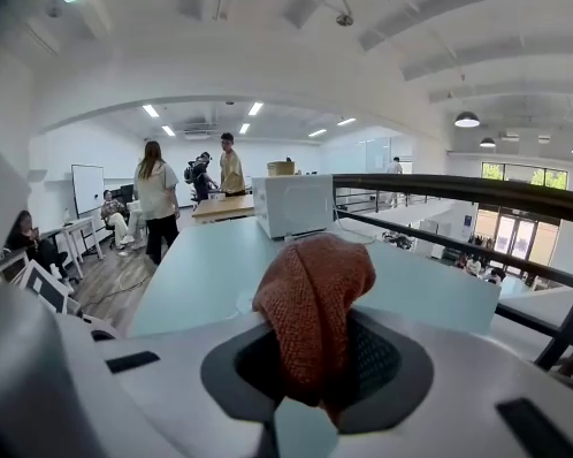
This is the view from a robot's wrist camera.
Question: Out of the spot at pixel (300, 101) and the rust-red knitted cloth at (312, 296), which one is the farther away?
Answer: spot at pixel (300, 101)

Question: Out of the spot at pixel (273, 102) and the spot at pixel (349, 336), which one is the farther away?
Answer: spot at pixel (273, 102)

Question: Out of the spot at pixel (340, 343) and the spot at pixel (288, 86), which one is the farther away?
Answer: spot at pixel (288, 86)

